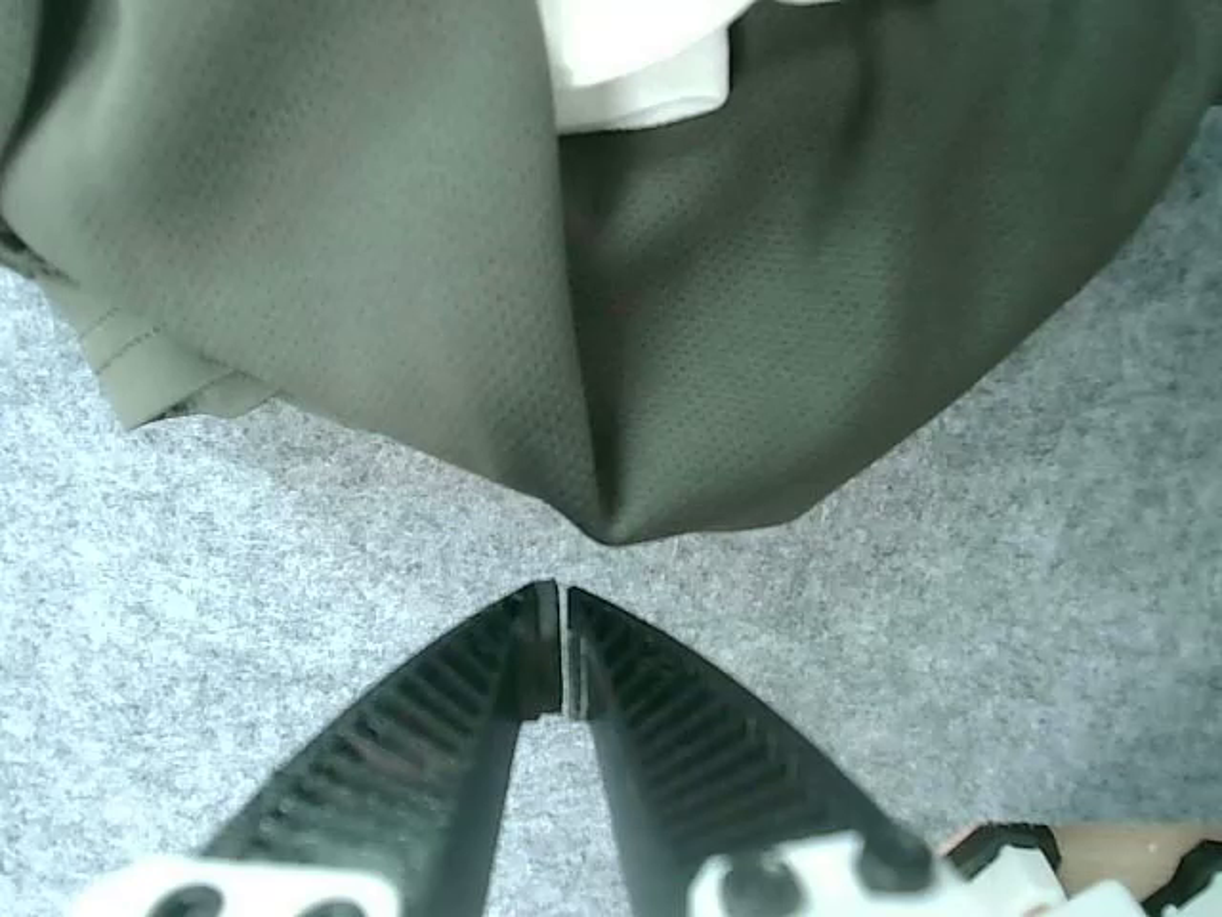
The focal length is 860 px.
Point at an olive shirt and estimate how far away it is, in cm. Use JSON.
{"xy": [766, 287], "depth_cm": 11.7}
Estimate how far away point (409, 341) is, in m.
0.10
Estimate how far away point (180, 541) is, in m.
0.21
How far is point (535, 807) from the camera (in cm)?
23.0
